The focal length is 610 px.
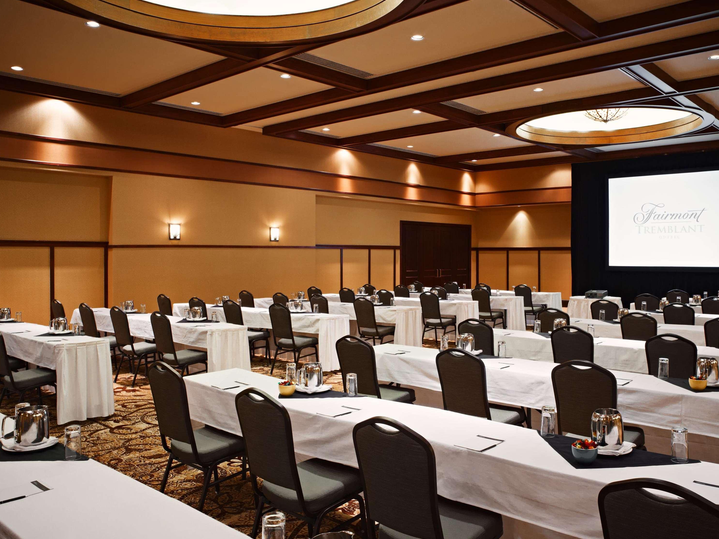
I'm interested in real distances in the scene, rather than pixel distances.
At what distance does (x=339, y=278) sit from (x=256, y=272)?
2.75m

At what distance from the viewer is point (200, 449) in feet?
12.3

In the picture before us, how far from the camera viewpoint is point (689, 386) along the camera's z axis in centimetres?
397

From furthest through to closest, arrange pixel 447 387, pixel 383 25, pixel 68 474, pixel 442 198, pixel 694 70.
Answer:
1. pixel 442 198
2. pixel 694 70
3. pixel 383 25
4. pixel 447 387
5. pixel 68 474

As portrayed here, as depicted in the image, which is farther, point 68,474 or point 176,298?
point 176,298

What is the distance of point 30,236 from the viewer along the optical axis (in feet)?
33.8

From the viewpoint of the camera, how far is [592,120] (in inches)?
494

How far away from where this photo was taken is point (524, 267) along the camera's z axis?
18.6m

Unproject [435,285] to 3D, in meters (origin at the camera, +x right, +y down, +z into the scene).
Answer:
(2.30, 0.50, 18.33)

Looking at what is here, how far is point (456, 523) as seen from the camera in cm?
264

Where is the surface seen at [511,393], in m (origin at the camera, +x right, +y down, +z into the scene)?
(1.20, 0.98, 4.69)

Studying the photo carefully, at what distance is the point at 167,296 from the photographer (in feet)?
38.7

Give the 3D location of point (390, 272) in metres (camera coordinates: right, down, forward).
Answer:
(0.89, 0.08, 16.90)

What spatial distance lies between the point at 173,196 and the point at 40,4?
19.1ft

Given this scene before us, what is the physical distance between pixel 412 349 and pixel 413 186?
1104cm

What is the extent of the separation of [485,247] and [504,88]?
11216mm

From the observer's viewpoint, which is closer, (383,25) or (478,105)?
(383,25)

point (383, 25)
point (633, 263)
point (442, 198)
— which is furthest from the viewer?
point (442, 198)

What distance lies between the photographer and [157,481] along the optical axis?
4441mm

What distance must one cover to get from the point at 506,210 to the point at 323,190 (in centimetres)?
723

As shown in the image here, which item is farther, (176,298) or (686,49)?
(176,298)

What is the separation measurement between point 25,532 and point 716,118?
38.9 feet

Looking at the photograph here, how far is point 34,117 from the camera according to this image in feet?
32.5
